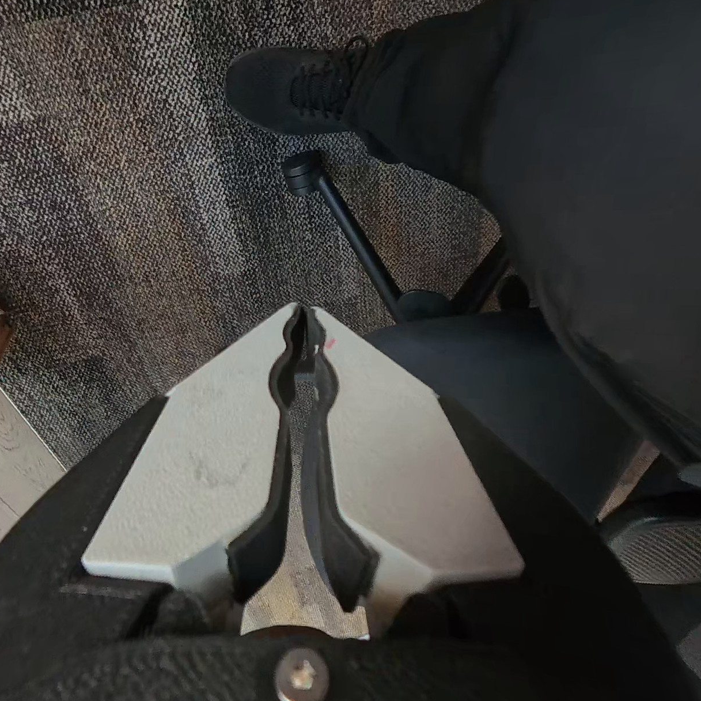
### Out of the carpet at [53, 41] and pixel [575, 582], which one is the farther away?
carpet at [53, 41]

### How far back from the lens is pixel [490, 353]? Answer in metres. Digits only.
0.44

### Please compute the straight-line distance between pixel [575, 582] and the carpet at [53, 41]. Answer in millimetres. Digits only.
777

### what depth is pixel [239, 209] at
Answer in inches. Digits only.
30

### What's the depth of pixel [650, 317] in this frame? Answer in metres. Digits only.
0.23

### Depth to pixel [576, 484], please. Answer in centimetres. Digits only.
58

